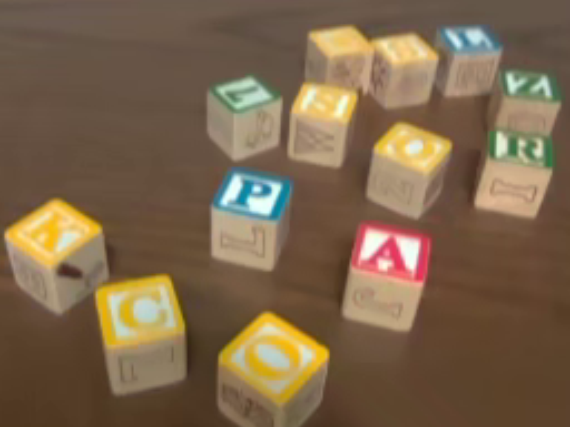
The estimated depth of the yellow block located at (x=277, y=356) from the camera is two hundred fifty-four millimetres.
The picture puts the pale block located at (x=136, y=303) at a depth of two hundred seventy-two millimetres.
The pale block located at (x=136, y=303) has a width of twenty-nine millimetres.
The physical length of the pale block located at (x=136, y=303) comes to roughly forty-two millimetres.
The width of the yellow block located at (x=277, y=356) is twenty-nine millimetres.
